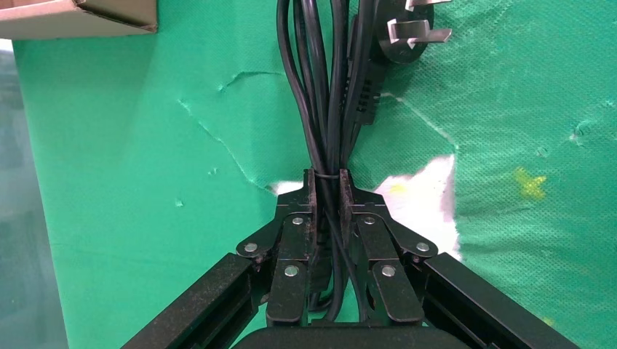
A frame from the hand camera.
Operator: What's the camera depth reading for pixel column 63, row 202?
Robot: 351 millimetres.
